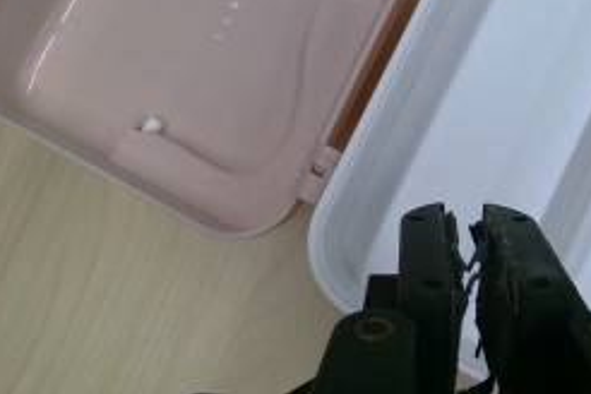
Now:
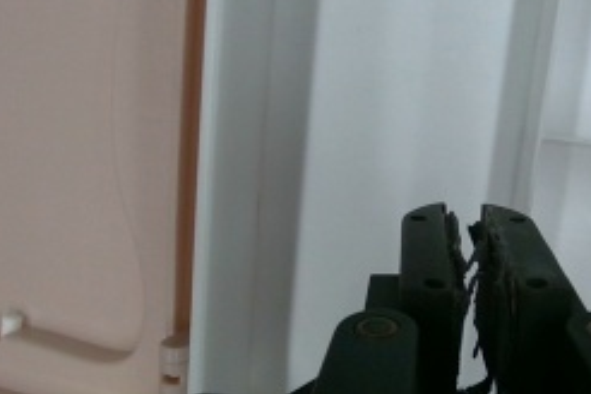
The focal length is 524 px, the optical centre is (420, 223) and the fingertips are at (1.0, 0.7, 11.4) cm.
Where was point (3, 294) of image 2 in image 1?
[149, 100]
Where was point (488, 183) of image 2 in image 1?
[584, 129]
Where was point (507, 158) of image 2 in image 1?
out of view
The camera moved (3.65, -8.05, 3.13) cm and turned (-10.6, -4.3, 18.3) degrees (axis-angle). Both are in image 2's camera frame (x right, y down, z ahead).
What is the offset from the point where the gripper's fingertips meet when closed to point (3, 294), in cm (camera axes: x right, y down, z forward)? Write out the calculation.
Match in image 1: (149, 100)
Lens distortion: small
Without the rotation = (149, 100) rotated by (10.6, 4.3, -18.3) degrees = (146, 89)
Shift in y = 89 - 294 = -205 px
Pixels from centre = 89 - 223 = -134 px
Depth = (focal length · move down - pixels from centre · move ahead) / shift = (524 · (-8.05) - (-134) · 3.13) / (-205) = (-4218.2 - (-419.42)) / (-205) = -3798.78 / (-205) = 18.5 cm
Right of the camera ≈ -14.9 cm
Down from the camera ≈ 2.5 cm
From the fingertips = (right, down, depth) - fingertips = (-14.9, 2.5, 18.5) - (1.0, 0.7, 11.4) = (-15.9, 1.8, 7.1) cm
Would the fingertips close on that exact spot? no
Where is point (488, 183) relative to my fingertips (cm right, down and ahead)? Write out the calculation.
Match in image 1: (584, 129)
Lens distortion: small
Without the rotation = (584, 129) rotated by (10.6, 4.3, -18.3) degrees = (582, -37)
Shift in y = -37 - 183 = -220 px
Pixels from centre = -37 - 223 = -260 px
Depth = (focal length · move down - pixels from centre · move ahead) / shift = (524 · (-8.05) - (-260) · 3.13) / (-220) = (-4218.2 - (-813.8)) / (-220) = -3404.4 / (-220) = 15.5 cm
Right of the camera = (x - centre x) · depth / focal length = (488 - 420) · 15.5 / 524 = 2.0 cm
Down from the camera = (y - centre y) · depth / focal length = (183 - 223) · 15.5 / 524 = -1.2 cm
From the fingertips = (right, down, depth) - fingertips = (2.0, -1.2, 15.5) - (1.0, 0.7, 11.4) = (1.0, -1.9, 4.1) cm
Would the fingertips close on that exact spot? no
